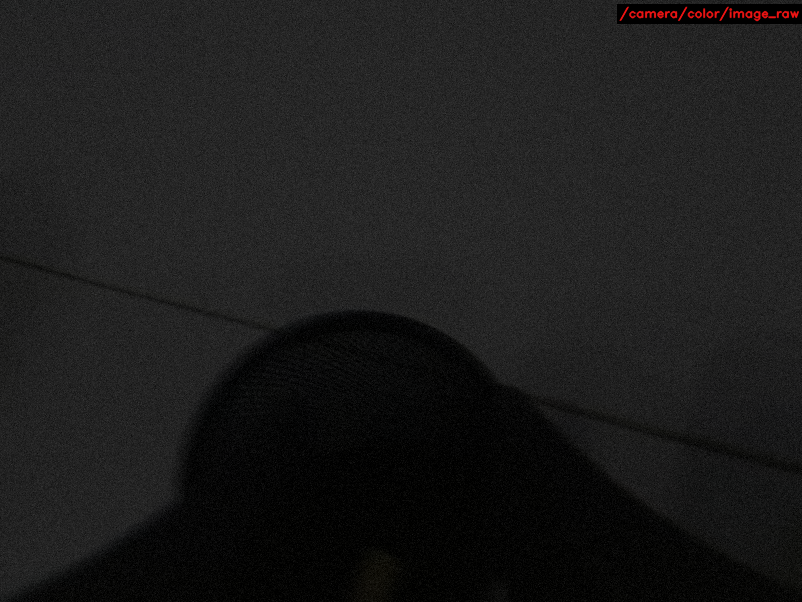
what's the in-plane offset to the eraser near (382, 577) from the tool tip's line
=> Left: 0.004 m and down: 0.105 m
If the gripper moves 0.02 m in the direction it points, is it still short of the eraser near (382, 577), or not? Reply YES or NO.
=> YES
